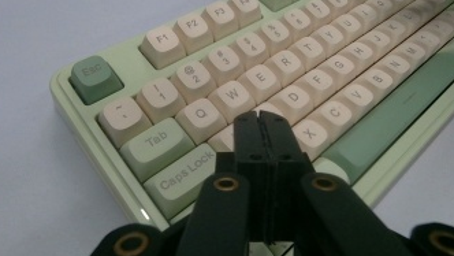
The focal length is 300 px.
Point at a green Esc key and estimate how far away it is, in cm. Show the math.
Position in the image: (95, 81)
Edge pixels: (84, 59), (103, 97)
Size in the image = √((103 − 84)² + (97 − 59)²) = 42 px
Real size ≈ 2.0 cm
Depth = focal length × real size ÷ size in the image = 300 × 2.0 ÷ 42 = 14.3 cm
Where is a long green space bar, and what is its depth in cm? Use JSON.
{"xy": [356, 149], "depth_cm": 13.5}
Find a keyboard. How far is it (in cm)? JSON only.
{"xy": [353, 54], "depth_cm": 16.8}
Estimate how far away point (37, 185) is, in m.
0.14
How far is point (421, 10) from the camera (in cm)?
20.1
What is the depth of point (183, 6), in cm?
23.0
